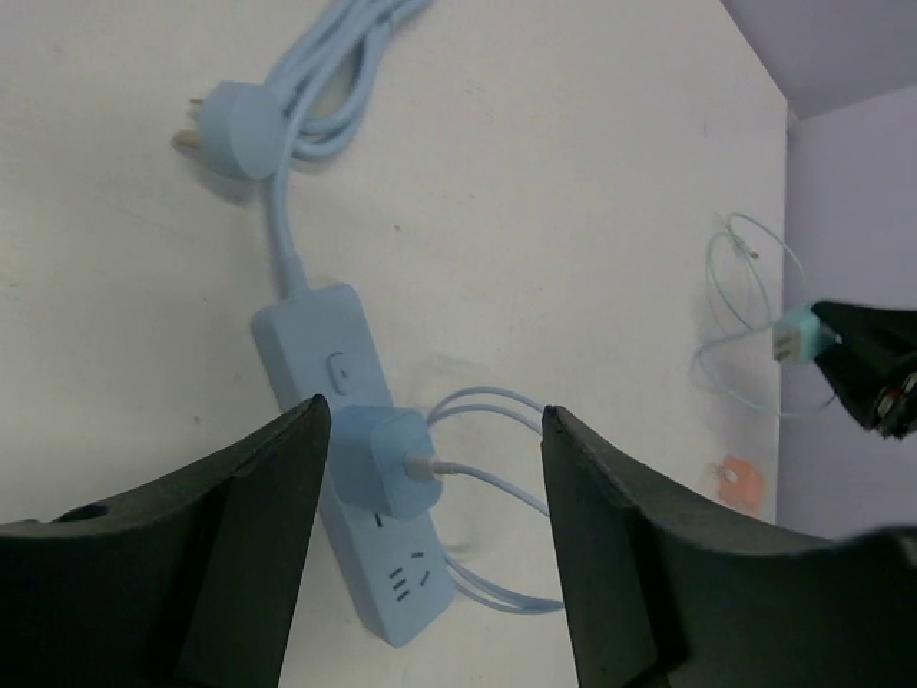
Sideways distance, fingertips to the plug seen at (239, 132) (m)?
left: 0.079 m
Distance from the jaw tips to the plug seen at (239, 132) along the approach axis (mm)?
about 118 mm
